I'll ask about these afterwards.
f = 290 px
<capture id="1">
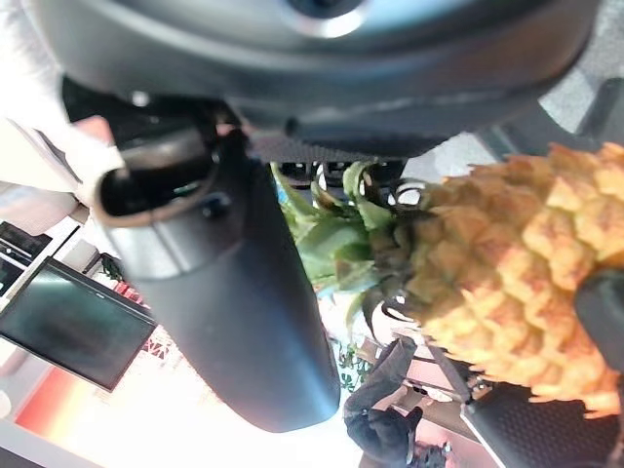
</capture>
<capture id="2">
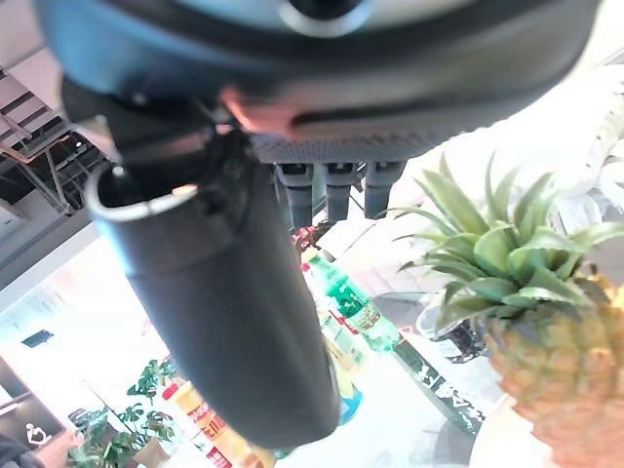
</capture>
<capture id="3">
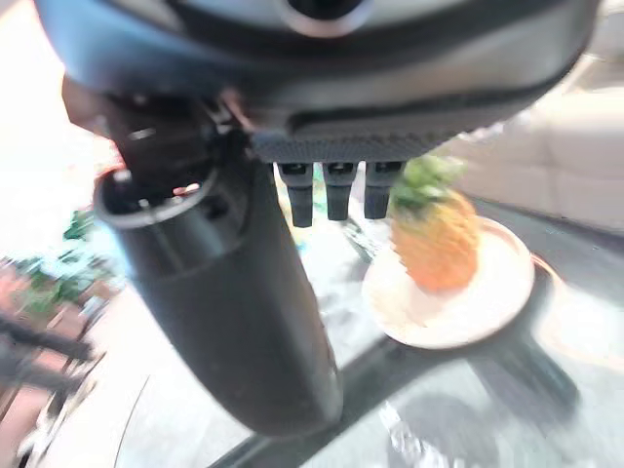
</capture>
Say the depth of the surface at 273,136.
~5.7 cm
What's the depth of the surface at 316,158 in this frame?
~6.9 cm
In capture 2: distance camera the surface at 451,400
~31.3 cm
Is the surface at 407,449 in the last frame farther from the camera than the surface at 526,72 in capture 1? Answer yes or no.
Yes
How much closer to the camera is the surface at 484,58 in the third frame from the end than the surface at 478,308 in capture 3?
26.1 cm
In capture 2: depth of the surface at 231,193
~5.8 cm
